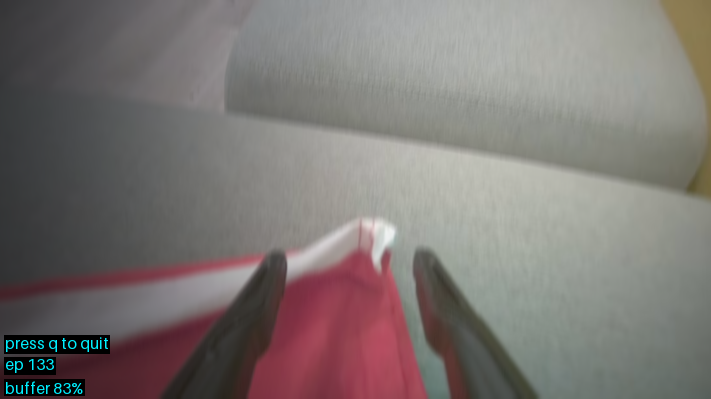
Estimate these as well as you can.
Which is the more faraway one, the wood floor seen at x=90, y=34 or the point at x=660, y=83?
wood floor seen at x=90, y=34

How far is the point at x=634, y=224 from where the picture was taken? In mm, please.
206

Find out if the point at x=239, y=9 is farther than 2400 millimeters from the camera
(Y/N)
N

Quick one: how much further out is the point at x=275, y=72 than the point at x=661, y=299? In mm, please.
196

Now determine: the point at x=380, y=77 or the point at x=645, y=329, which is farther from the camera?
point at x=380, y=77

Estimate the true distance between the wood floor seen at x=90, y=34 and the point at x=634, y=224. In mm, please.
1442

